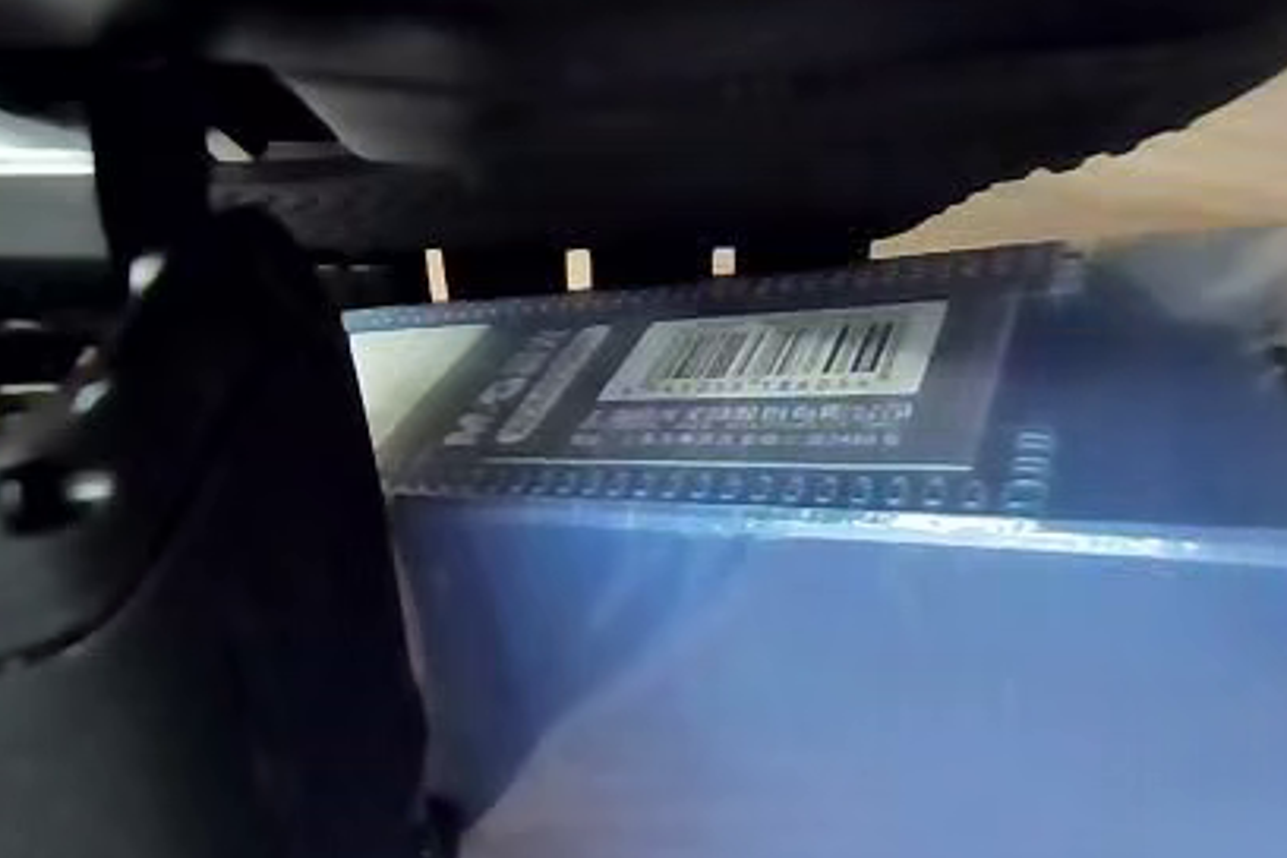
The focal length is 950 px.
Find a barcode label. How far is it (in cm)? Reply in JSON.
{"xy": [869, 351], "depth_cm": 8.1}
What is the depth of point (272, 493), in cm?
6.1
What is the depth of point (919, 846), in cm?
8.0
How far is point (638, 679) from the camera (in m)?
0.08
